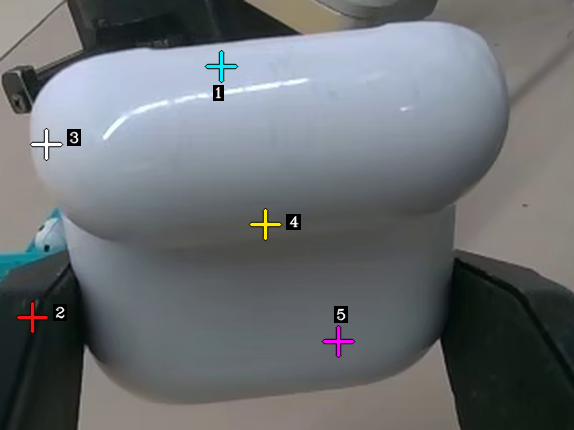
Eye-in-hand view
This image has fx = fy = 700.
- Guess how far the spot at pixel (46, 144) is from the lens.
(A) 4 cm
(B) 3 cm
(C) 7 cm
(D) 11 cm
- C
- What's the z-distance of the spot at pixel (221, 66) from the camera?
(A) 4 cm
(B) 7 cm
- B
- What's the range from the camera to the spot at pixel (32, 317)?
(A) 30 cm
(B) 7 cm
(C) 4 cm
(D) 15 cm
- B
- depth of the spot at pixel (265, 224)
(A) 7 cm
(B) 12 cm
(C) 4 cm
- A
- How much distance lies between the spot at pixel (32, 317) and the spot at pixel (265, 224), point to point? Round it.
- 3 cm.
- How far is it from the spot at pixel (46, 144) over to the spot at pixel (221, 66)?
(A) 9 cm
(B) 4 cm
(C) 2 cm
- C
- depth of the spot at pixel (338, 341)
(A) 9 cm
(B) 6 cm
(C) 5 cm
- A
